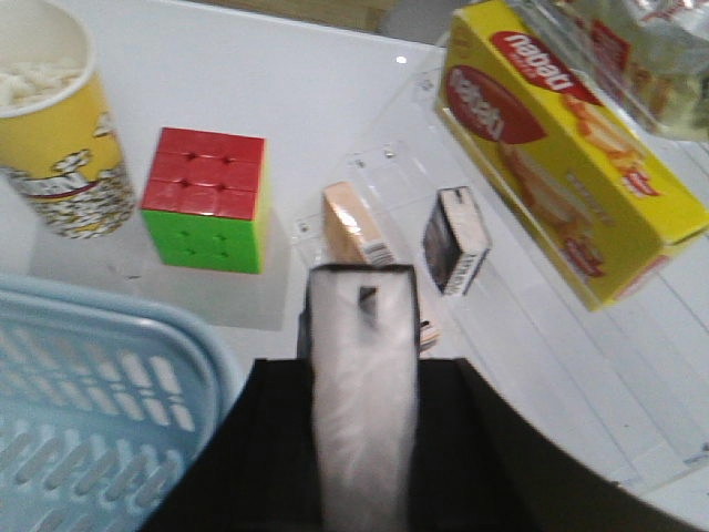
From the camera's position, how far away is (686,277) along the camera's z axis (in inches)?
22.00

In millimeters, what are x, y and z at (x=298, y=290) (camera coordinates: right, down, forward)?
(-48, 35, 501)

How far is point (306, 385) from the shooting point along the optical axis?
0.101 meters

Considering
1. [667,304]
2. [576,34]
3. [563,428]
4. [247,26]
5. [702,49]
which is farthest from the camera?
[247,26]

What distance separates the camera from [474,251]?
14.45 inches

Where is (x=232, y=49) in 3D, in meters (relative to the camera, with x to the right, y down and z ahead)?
(-0.141, -0.242, 0.653)

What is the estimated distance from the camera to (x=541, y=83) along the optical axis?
329mm

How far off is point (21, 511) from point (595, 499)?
43.1cm

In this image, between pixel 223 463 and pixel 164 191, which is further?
pixel 164 191

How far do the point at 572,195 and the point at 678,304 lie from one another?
301 millimetres

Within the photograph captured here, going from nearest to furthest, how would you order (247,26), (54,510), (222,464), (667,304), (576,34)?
(222,464)
(576,34)
(54,510)
(667,304)
(247,26)

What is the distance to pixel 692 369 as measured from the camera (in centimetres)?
50.6

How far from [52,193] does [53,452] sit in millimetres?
195

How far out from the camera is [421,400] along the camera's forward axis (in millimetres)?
100

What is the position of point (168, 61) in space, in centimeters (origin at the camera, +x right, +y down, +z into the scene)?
(-20.9, -22.0, 63.2)

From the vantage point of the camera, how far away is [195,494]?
77 millimetres

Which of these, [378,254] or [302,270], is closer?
[378,254]

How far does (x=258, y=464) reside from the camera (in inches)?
3.30

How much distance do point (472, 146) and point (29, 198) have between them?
349mm

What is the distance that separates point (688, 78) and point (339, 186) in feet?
0.838

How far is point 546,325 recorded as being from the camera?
20.12 inches

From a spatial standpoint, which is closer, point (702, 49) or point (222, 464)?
point (222, 464)

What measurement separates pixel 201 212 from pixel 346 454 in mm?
357
